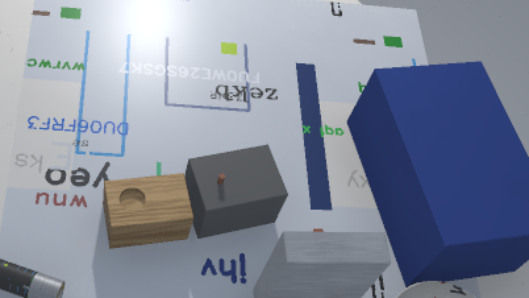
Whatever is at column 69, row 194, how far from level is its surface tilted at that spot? 0 degrees
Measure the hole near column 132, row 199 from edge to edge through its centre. 2 cm
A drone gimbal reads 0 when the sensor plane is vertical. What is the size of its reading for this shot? 54 degrees
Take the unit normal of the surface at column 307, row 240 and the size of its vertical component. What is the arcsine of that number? 90 degrees
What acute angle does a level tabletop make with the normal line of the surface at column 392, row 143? 0 degrees
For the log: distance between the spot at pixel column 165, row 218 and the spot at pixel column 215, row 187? 5 cm
